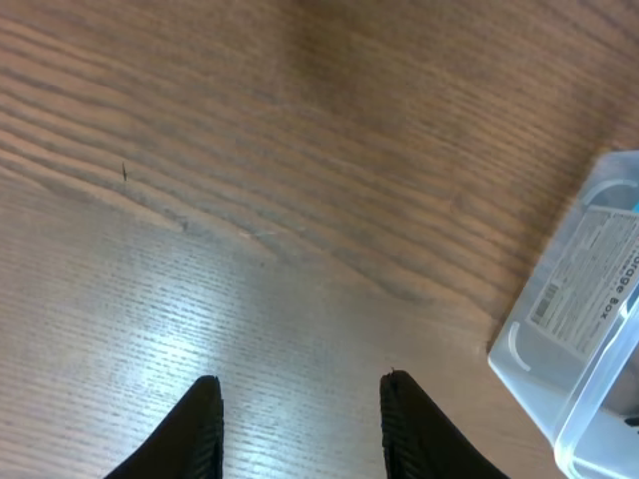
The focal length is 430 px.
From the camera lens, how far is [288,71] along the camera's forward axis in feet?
0.817

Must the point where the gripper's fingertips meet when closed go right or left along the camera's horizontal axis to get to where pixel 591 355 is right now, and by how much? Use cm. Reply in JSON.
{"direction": "right", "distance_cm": 13.3}

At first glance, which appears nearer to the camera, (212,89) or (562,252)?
(212,89)

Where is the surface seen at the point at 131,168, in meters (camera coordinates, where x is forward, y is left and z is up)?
(0.249, 0.108, 0.041)

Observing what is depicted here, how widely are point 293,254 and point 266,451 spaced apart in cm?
14.0

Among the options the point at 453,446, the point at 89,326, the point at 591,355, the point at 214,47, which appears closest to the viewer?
the point at 453,446

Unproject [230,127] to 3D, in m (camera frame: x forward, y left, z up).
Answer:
(0.251, 0.051, 0.065)

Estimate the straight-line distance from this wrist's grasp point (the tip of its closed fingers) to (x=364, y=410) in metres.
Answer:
0.222

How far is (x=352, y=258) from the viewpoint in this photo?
27.6cm

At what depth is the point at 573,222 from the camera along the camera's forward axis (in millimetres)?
275

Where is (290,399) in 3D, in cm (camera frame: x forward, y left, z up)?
(29.0, 1.9, -10.8)

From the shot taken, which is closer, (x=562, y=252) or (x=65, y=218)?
(x=65, y=218)

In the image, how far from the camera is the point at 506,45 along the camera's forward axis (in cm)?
26.1

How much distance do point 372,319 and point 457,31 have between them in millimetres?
186

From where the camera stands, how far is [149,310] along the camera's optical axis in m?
0.267

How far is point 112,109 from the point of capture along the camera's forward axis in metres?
0.242

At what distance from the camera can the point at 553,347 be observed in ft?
0.779

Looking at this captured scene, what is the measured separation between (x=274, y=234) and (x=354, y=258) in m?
0.053

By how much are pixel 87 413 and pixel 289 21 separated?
27.1 centimetres

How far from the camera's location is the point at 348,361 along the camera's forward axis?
0.950 feet

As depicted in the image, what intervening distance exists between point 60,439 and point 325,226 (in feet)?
0.718

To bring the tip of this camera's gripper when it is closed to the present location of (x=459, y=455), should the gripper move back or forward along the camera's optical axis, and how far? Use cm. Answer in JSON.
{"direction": "back", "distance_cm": 3.2}

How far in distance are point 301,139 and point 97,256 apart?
139mm

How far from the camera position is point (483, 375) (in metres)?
0.306

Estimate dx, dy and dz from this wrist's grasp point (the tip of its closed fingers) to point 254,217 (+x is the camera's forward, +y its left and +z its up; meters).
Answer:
(0.168, 0.039, 0.047)

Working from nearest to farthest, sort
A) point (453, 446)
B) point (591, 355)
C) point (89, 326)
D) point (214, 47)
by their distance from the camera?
point (453, 446)
point (591, 355)
point (214, 47)
point (89, 326)

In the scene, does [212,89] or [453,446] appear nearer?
[453,446]
